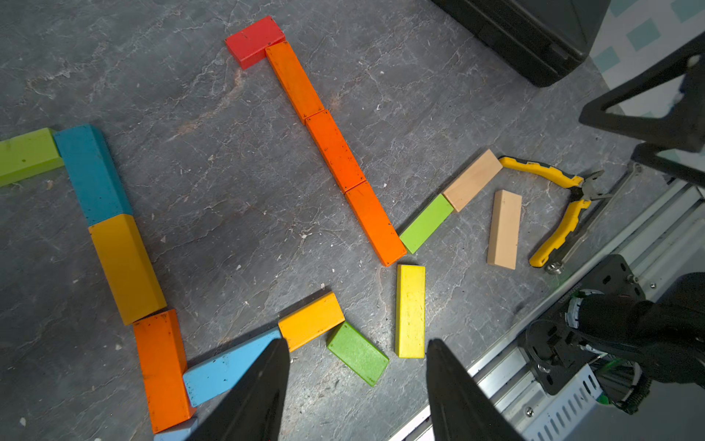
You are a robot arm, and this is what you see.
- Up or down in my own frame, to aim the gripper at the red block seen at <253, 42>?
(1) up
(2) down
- 1
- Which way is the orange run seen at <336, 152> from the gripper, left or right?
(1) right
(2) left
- 2
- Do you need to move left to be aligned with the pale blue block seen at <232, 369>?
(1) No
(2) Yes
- 2
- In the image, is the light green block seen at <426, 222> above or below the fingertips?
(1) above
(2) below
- 1
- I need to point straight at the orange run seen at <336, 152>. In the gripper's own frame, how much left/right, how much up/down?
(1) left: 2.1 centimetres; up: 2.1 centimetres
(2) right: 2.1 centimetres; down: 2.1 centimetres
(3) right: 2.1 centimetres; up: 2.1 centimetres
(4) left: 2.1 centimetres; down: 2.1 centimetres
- 1
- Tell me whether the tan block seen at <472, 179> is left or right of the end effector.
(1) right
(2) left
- 1
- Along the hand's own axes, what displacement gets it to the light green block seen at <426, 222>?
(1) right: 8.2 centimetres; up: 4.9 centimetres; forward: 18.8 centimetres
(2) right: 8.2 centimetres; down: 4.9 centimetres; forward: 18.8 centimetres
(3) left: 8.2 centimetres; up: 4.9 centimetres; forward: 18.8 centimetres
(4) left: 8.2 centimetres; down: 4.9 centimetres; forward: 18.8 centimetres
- 2
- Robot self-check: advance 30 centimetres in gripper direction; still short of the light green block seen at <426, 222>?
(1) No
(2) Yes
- 1
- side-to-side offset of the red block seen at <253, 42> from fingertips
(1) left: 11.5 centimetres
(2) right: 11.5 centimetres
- 1
